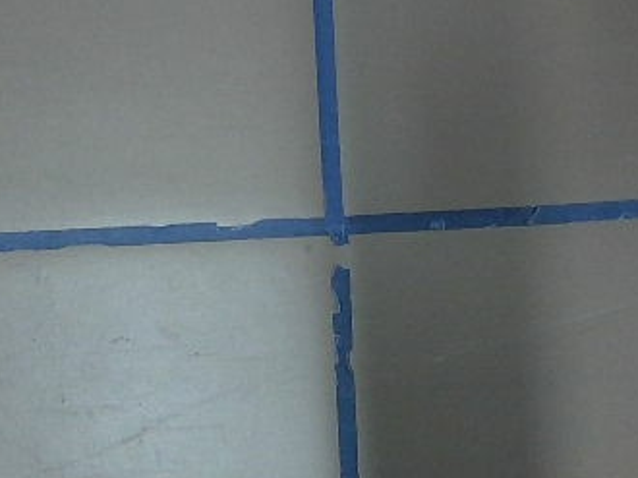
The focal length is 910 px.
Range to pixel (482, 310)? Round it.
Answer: Around 47 cm
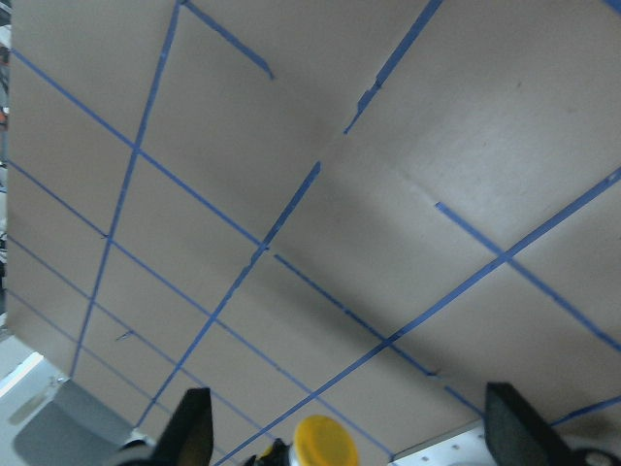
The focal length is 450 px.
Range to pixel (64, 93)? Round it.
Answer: Around 65 cm
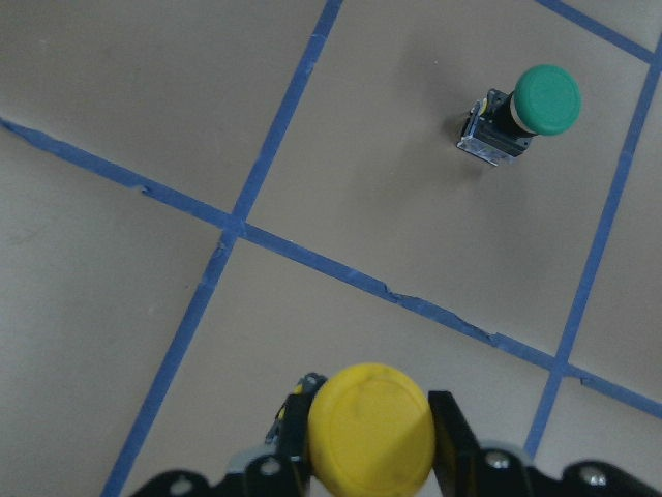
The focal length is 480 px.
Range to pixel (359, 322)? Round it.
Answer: Around 30 cm
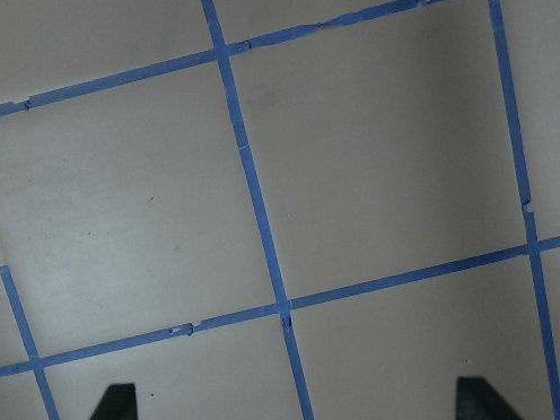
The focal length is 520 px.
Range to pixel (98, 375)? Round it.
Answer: Around 51 cm
